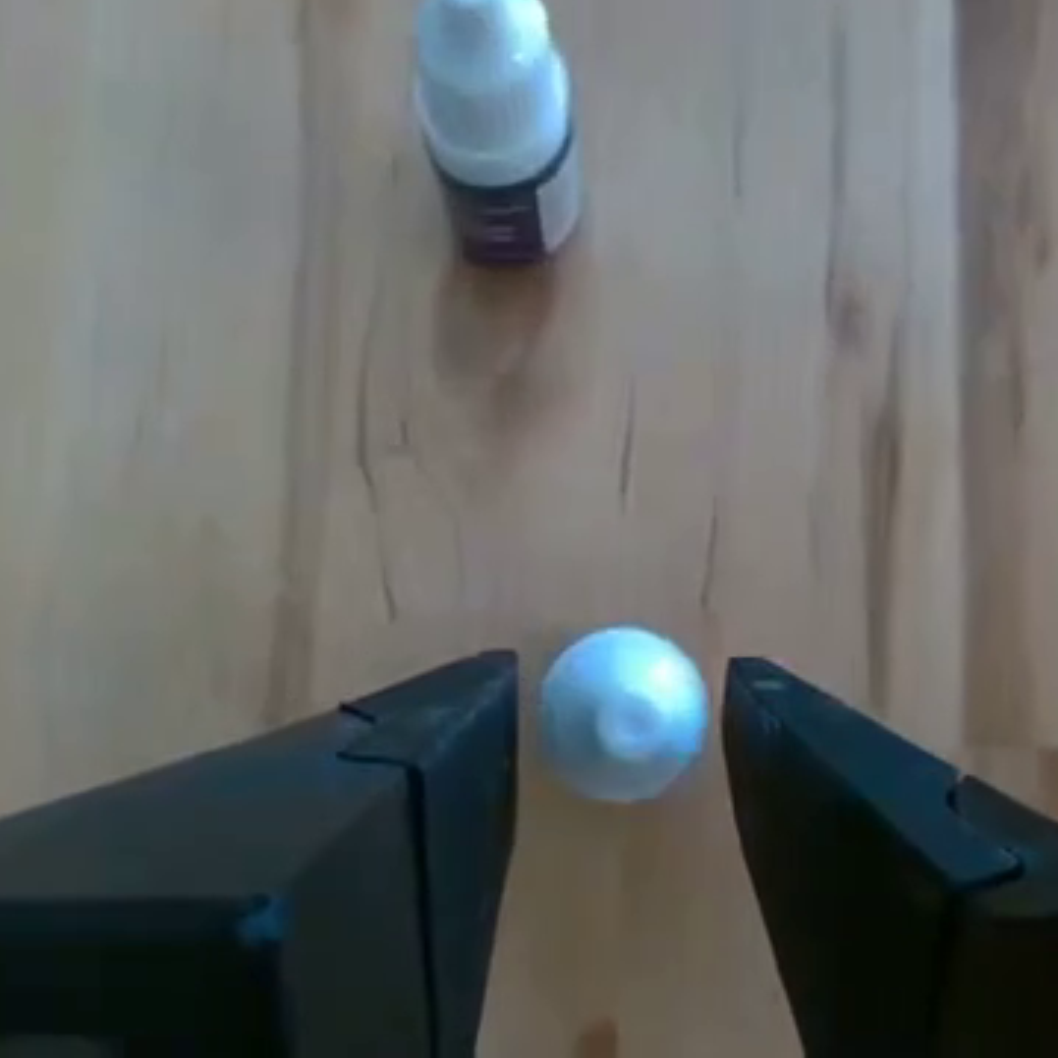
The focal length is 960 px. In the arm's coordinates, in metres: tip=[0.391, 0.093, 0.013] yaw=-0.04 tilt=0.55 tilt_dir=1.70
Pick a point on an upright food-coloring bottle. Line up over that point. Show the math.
Upright food-coloring bottle: pixel (620, 714)
Where the gripper would land: (638, 695)
Error right in the image ≈ -0.002 m
Error up in the image ≈ -0.002 m
Image right, in the arm's axes = (cos(yaw), sin(yaw)) = (cos(-0.04), sin(-0.04)) = (0.999, -0.040)
Image up, in the arm's axes = (-sin(yaw), cos(yaw)) = (0.040, 0.999)
Move = error right × image right + error up × image up = -0.002 × (0.999, -0.040) + (-0.002) × (0.040, 0.999) = (-0.002, -0.002) m
Target = tip + move = (0.391, 0.093) + (-0.002, -0.002) = (0.389, 0.091) m
Distance to move = √((-0.002)² + (-0.002)²) = 0.003 m
Already lined up (within 0.02 m)? 0.003 < 0.02, so yes
